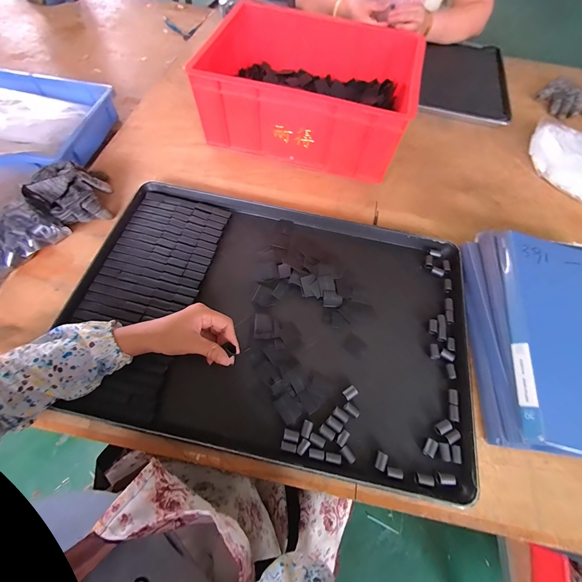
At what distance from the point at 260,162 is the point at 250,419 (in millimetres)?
492

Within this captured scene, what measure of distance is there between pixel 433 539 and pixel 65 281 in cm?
123.4

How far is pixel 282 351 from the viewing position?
404 mm

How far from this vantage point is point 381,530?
0.909 meters

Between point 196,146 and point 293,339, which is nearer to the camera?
point 293,339

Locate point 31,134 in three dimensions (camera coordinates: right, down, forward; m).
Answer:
(-0.464, -0.279, 0.492)

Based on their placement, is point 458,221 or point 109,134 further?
point 109,134

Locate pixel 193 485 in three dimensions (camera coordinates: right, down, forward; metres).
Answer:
(-0.132, 0.265, 0.375)

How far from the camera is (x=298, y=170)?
1.884ft

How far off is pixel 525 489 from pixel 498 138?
2.337 ft

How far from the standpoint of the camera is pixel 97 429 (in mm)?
359

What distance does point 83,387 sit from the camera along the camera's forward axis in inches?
13.56

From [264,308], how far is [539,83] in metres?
0.998

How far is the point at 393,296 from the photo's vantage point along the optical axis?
0.469m

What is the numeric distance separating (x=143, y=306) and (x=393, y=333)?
1.269ft

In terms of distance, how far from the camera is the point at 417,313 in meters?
0.455

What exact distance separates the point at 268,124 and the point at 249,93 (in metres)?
0.059

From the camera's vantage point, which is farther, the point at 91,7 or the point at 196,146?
the point at 91,7

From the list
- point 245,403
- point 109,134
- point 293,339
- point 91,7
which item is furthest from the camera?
point 91,7

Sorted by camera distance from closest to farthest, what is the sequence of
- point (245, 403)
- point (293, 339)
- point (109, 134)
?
point (245, 403) < point (293, 339) < point (109, 134)

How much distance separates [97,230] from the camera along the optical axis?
0.485 meters

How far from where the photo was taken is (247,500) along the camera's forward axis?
392 millimetres

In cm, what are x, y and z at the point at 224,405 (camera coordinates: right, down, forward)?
(-9.1, 15.8, 37.7)
